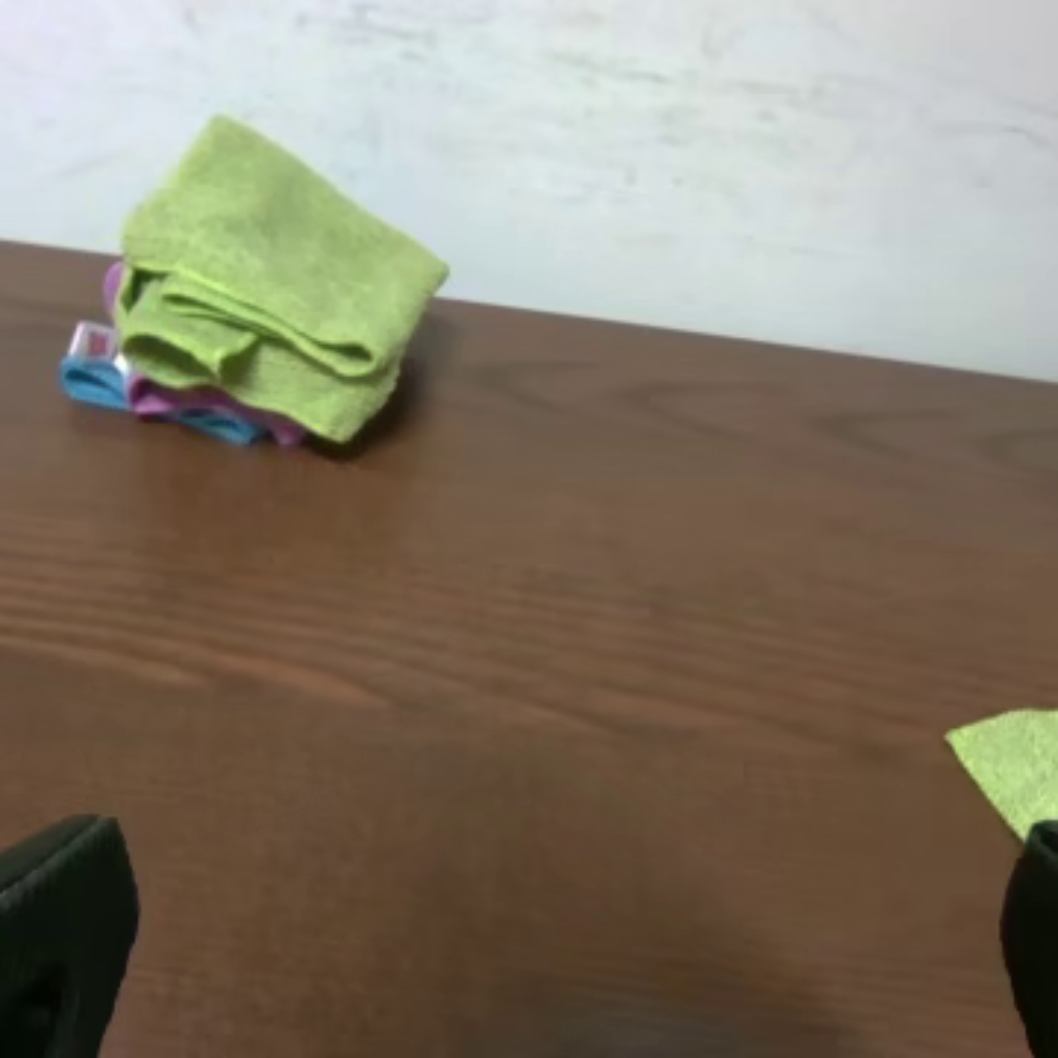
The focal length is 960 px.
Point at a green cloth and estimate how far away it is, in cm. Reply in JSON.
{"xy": [277, 292], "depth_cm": 40.6}
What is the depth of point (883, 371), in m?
0.60
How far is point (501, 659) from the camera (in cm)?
35.0
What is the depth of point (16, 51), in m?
0.55
